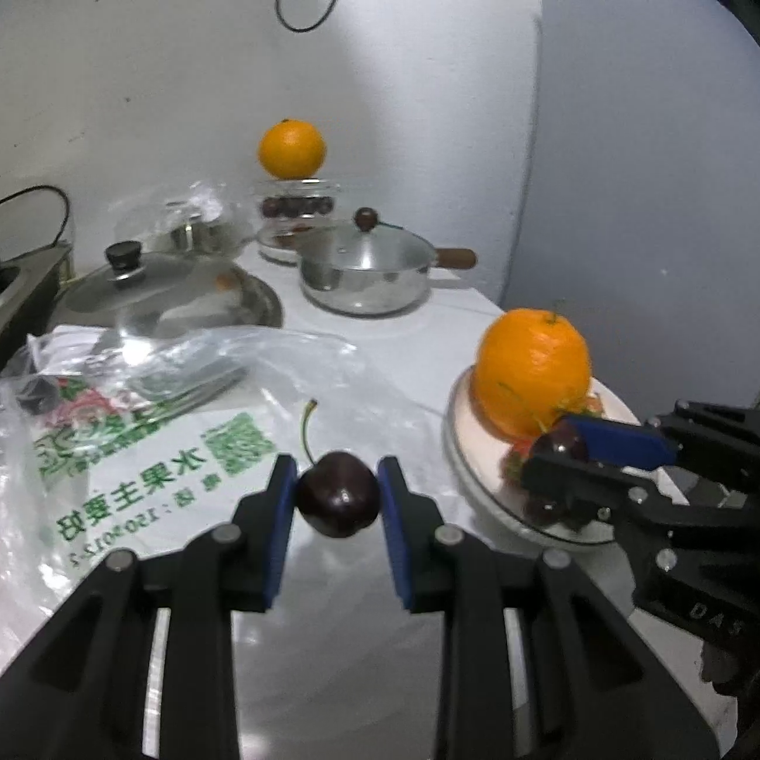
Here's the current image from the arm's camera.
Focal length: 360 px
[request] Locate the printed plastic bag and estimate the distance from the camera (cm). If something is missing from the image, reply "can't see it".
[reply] (133, 433), 24.8 centimetres
